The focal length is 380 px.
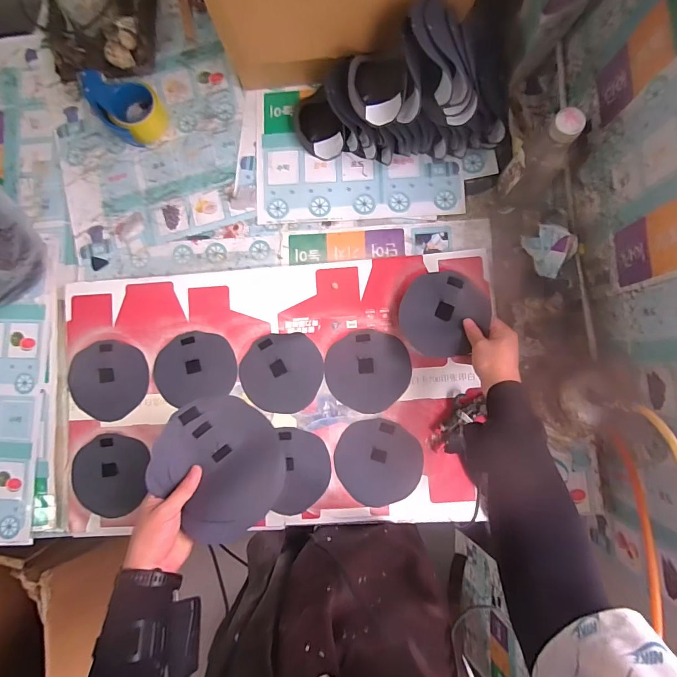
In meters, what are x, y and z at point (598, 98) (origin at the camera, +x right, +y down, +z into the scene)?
(0.426, -0.395, 0.625)

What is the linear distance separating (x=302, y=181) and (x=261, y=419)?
459 mm

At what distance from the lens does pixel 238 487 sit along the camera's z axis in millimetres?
520

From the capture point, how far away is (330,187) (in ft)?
2.375

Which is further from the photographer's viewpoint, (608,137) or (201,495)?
(608,137)

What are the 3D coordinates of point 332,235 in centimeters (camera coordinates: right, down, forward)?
(-1.1, -19.4, 71.8)

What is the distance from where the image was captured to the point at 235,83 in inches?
30.16

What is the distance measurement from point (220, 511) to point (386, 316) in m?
0.406

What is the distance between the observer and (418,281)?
0.645m

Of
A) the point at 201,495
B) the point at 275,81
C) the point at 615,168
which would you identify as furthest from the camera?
the point at 275,81

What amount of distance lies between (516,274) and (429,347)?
8.57 inches

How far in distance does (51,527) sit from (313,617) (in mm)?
584

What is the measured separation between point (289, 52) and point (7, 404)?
81.7cm

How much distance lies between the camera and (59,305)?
0.723m

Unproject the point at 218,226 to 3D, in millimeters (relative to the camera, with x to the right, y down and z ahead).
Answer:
(-231, -214, 729)

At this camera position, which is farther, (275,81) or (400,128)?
(275,81)

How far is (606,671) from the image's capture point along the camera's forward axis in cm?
24.7

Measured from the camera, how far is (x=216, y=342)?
2.291 ft

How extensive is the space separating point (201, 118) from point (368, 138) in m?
0.349

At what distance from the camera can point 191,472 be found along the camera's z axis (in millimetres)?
521

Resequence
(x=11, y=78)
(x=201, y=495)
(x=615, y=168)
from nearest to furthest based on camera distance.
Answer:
(x=201, y=495) → (x=615, y=168) → (x=11, y=78)

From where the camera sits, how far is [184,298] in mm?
713
